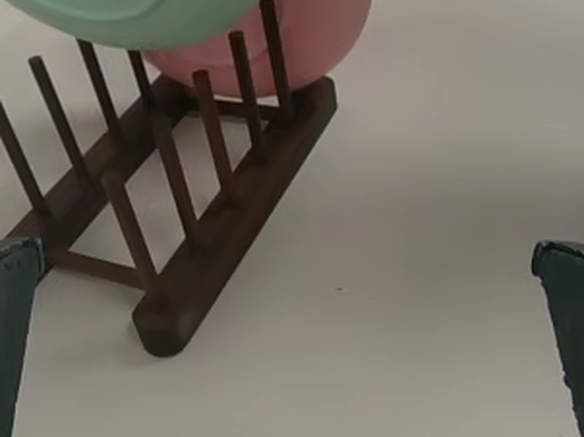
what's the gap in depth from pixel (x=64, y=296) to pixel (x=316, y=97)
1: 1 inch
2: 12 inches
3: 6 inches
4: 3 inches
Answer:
4
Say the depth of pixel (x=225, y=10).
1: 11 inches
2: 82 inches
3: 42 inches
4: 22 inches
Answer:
1
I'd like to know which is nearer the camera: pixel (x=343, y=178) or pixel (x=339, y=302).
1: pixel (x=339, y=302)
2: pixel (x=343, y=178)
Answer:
1
